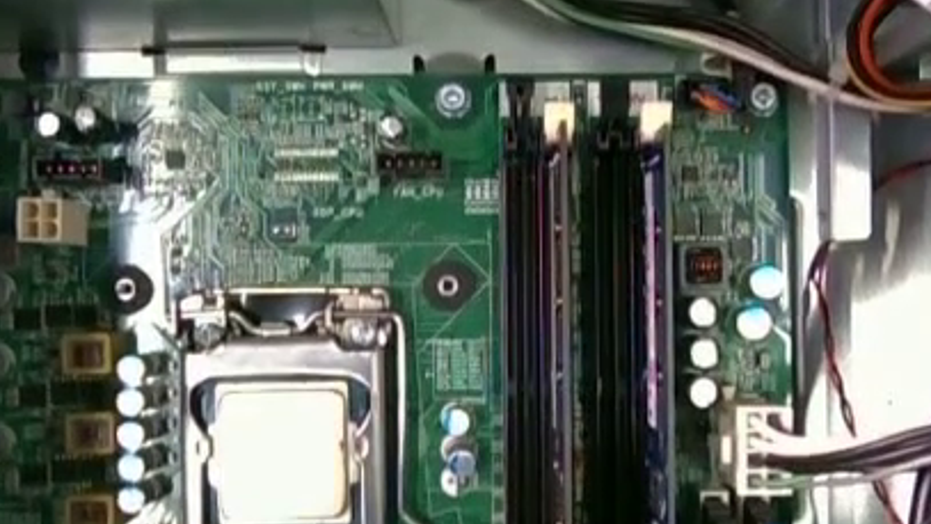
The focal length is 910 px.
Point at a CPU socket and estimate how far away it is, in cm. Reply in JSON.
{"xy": [291, 371], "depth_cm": 20.7}
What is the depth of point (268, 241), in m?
0.212
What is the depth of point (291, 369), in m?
0.207
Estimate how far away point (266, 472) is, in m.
0.206
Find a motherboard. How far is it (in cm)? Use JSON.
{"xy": [213, 399], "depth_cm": 20.7}
